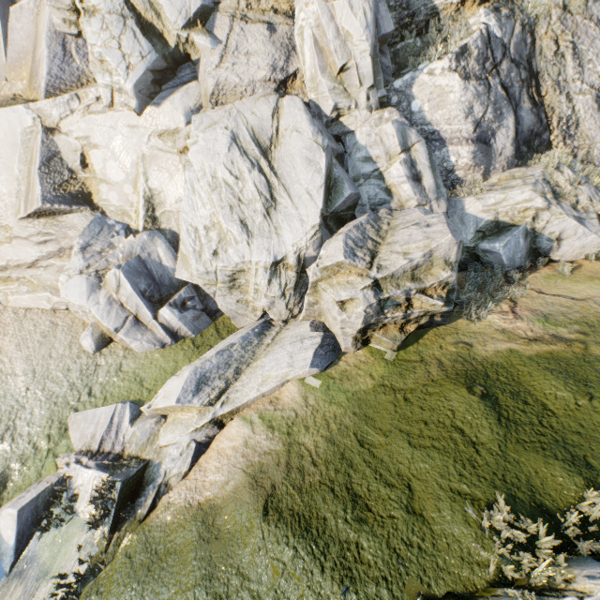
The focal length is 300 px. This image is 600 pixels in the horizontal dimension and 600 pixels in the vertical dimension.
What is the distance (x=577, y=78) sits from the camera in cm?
936

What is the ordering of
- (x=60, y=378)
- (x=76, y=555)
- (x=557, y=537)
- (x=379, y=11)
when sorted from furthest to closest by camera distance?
(x=60, y=378) → (x=379, y=11) → (x=76, y=555) → (x=557, y=537)

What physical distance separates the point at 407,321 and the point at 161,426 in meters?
6.57

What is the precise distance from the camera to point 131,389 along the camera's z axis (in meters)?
8.52

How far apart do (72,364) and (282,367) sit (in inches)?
272

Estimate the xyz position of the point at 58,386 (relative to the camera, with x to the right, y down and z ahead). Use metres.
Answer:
(-7.15, 2.57, 8.89)

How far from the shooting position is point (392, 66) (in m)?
9.23

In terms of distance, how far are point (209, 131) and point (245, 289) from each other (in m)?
5.02

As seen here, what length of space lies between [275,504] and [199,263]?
6.00m

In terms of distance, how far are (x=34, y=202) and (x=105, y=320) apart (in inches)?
209

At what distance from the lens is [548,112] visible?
949 cm

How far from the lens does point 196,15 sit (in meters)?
9.49

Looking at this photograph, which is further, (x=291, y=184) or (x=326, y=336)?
(x=291, y=184)

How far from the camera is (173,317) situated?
30.3 feet

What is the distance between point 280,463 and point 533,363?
5.43m

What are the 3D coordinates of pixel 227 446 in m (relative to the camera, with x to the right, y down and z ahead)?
(-1.61, 3.25, 6.65)

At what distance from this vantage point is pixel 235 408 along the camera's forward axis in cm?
719

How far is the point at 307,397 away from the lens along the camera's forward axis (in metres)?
6.86

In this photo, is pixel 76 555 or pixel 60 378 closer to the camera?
pixel 76 555

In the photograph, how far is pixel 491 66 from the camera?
8.76m

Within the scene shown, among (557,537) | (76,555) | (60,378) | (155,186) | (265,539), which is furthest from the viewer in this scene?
(155,186)

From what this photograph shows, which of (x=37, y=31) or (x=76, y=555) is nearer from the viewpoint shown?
(x=76, y=555)

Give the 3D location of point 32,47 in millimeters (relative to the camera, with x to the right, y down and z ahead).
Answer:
(-10044, -9481, 11258)
